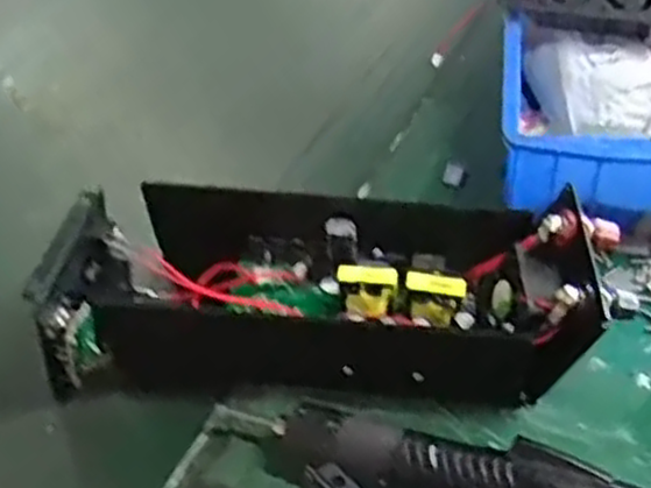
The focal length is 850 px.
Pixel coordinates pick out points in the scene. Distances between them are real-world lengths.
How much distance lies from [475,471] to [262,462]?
0.395 feet

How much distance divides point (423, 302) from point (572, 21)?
24.0 cm

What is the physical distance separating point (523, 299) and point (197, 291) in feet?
0.647

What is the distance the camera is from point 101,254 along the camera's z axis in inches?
20.26

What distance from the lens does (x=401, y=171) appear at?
0.638m

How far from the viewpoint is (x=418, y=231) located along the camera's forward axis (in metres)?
0.518

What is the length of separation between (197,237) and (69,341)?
0.107m

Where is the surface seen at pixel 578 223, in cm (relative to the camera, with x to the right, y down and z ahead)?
(13.6, -1.1, 45.1)

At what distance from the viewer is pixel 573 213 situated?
0.454 meters

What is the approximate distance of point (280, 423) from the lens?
45.6cm

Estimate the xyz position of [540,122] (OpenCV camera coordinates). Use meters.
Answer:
(0.154, -0.085, 0.610)

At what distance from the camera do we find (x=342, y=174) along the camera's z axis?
68.6cm

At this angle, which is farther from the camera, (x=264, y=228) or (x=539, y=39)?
(x=539, y=39)

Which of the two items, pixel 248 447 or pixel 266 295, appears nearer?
pixel 248 447

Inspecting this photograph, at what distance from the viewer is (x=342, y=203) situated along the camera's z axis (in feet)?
1.708

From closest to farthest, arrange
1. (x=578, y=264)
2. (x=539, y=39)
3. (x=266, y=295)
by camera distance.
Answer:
(x=578, y=264), (x=266, y=295), (x=539, y=39)

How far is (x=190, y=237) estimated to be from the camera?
1.784 feet

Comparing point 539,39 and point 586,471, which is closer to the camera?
point 586,471

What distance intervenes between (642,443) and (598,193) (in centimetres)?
16.8

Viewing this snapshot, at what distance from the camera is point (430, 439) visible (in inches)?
17.05

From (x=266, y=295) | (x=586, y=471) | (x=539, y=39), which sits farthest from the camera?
(x=539, y=39)

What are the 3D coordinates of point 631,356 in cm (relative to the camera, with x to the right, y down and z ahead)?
(18.5, 6.8, 49.5)

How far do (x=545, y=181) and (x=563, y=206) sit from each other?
85 millimetres
